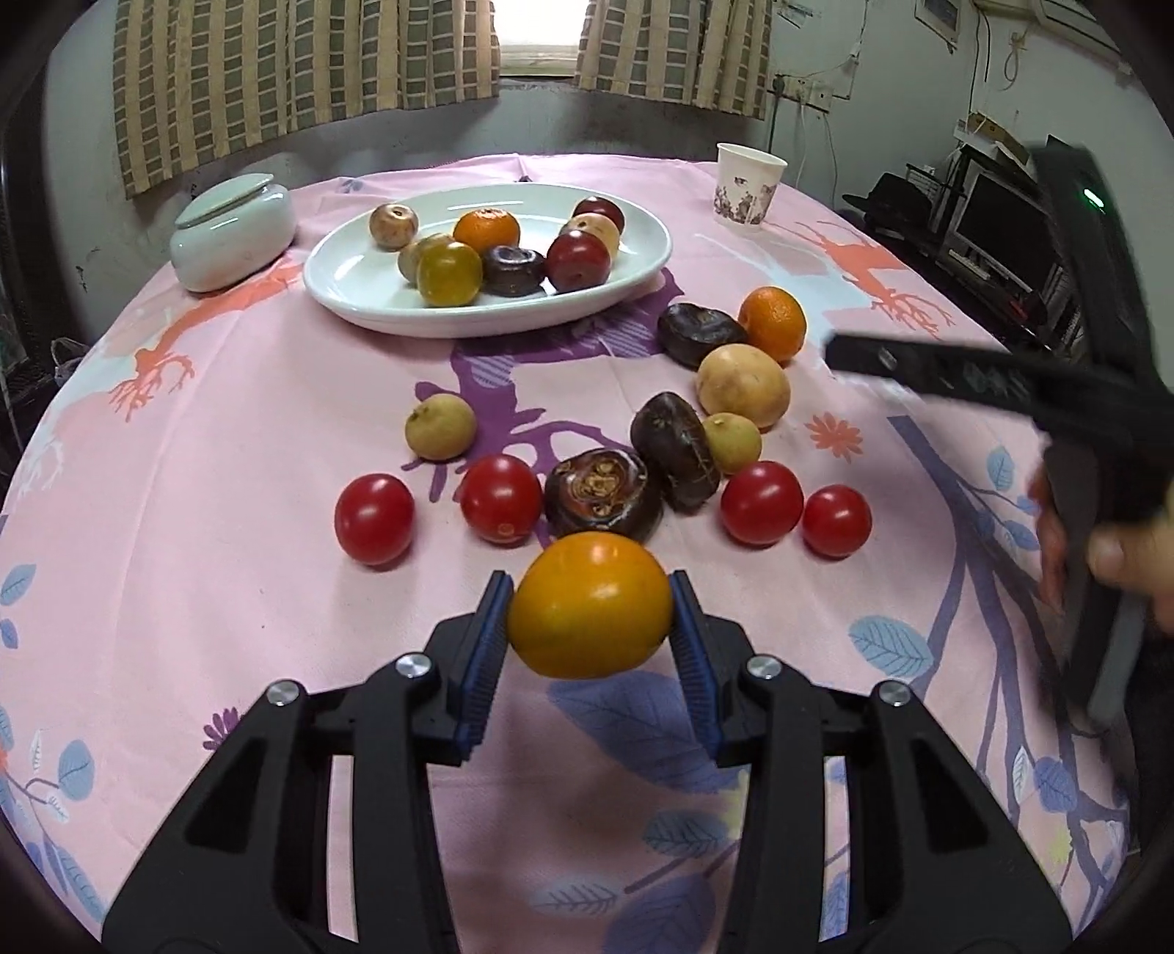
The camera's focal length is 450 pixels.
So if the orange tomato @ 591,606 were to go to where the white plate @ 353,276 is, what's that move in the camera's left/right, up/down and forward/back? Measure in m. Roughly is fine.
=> Left 0.17 m; up 0.17 m; forward 0.18 m.
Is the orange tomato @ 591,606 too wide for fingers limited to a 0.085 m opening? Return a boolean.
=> False
